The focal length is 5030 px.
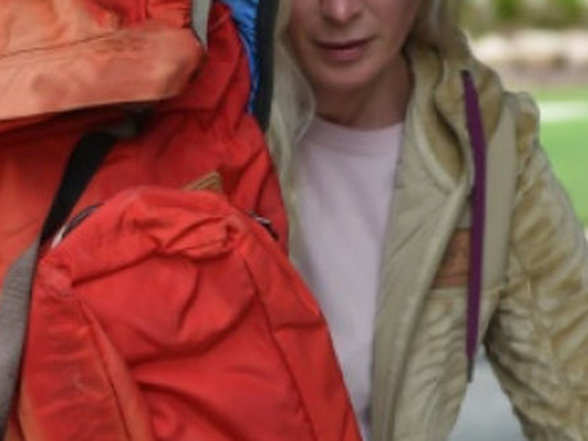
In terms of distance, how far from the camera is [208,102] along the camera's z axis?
3221mm

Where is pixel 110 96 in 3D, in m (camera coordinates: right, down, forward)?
(-0.11, -0.07, 2.99)

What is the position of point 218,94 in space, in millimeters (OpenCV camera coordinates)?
(-49, -81, 3233)

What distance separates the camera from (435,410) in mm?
4140

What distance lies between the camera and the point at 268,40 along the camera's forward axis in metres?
3.33

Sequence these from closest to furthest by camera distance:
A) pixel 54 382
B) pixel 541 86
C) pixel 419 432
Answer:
pixel 54 382 → pixel 419 432 → pixel 541 86

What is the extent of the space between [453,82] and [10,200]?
115cm

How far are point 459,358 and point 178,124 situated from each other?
1.00 m

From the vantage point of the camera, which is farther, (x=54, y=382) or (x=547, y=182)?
(x=547, y=182)

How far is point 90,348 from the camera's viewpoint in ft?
9.52

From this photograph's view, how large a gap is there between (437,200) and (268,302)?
113 cm

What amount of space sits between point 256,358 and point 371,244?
1.24m

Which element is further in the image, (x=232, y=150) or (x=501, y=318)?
(x=501, y=318)

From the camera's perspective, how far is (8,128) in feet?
9.93

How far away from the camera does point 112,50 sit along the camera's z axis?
3.03m

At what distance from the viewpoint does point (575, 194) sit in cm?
2408

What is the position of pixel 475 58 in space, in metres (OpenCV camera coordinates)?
(0.16, -0.14, 4.35)

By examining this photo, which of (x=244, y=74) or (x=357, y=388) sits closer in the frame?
(x=244, y=74)

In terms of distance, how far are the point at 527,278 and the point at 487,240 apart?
0.27 feet

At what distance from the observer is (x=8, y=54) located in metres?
3.04

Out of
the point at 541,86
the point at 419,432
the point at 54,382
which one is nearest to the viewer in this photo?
the point at 54,382

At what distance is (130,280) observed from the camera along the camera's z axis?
2.92m

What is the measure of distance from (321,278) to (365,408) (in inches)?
4.7
